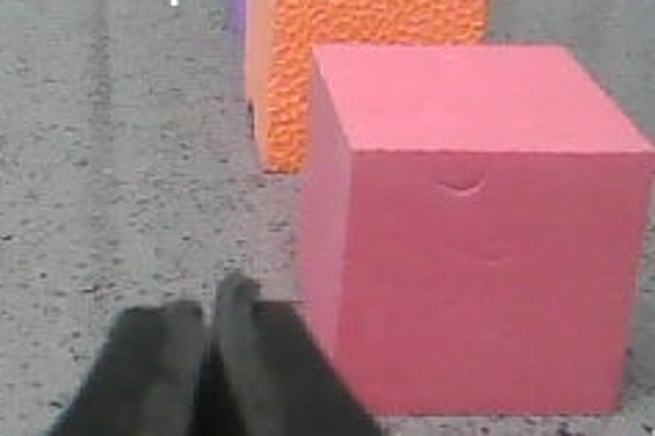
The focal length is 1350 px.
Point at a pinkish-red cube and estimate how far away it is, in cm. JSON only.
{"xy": [473, 202], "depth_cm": 26.1}
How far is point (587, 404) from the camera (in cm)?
28.0
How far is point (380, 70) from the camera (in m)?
0.296
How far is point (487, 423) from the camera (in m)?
0.277
